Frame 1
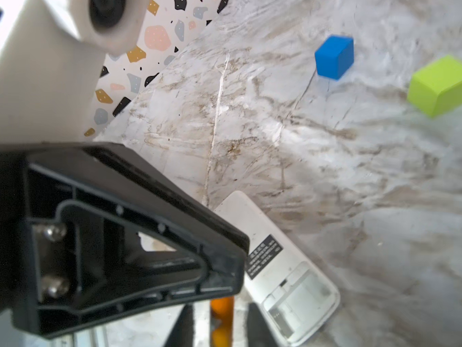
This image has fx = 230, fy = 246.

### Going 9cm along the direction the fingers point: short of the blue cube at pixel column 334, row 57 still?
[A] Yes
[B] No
[A]

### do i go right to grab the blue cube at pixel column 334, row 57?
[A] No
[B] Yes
[B]

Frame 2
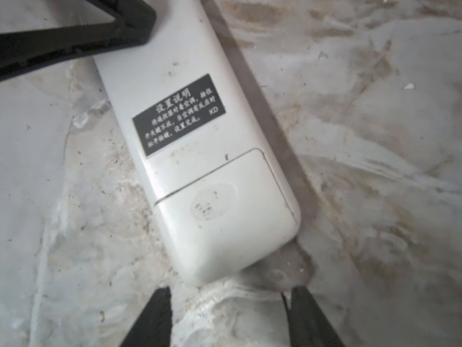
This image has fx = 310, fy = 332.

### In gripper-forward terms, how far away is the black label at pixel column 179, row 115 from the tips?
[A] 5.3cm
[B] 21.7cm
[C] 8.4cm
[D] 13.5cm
[A]

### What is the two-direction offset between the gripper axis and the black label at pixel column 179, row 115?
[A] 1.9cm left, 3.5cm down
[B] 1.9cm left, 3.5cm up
[B]

